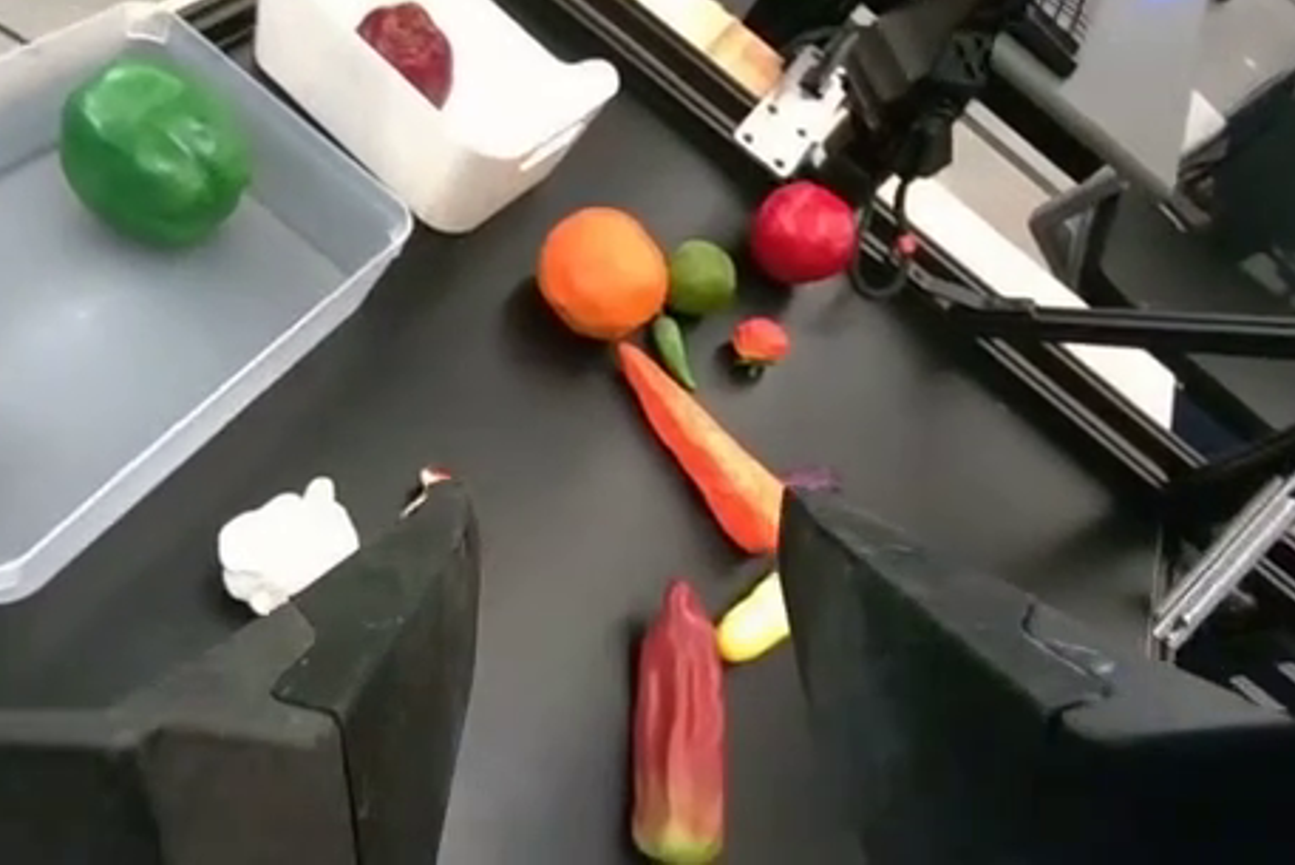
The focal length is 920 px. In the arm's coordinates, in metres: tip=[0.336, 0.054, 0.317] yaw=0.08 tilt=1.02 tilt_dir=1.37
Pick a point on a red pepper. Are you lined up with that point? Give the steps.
Red pepper: at (675, 755)
Where the gripper would land if it went straight down: (230, 857)
Offset right in the image ~ 0.179 m
Offset up in the image ~ 0.047 m
Image right, in the arm's axes = (cos(yaw), sin(yaw)) = (cos(0.08), sin(0.08)) = (0.997, 0.080)
Image up, in the arm's axes = (-sin(yaw), cos(yaw)) = (-0.080, 0.997)
Move = offset right * image right + offset up * image up = 0.179 * (0.997, 0.080) + 0.047 * (-0.080, 0.997) = (0.175, 0.061) m
New position = tip + move = (0.336, 0.054) + (0.175, 0.061) = (0.511, 0.115) m
Distance to move = sqrt(0.175**2 + 0.061**2) = 0.185 m
Lined up (within 0.02 m)? 0.185 >= 0.02, so no
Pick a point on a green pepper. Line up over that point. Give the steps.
Green pepper: at (154, 151)
Where the gripper would land if it went straight down: (230, 857)
Offset right in the image ~ -0.099 m
Offset up in the image ~ 0.275 m
Image right, in the arm's axes = (cos(yaw), sin(yaw)) = (cos(0.08), sin(0.08)) = (0.997, 0.080)
Image up, in the arm's axes = (-sin(yaw), cos(yaw)) = (-0.080, 0.997)
Move = offset right * image right + offset up * image up = -0.099 * (0.997, 0.080) + 0.275 * (-0.080, 0.997) = (-0.121, 0.266) m
New position = tip + move = (0.336, 0.054) + (-0.121, 0.266) = (0.215, 0.320) m
Distance to move = sqrt((-0.121)**2 + 0.266**2) = 0.292 m
Lined up before moving (within 0.02 m)? 0.292 >= 0.02, so no
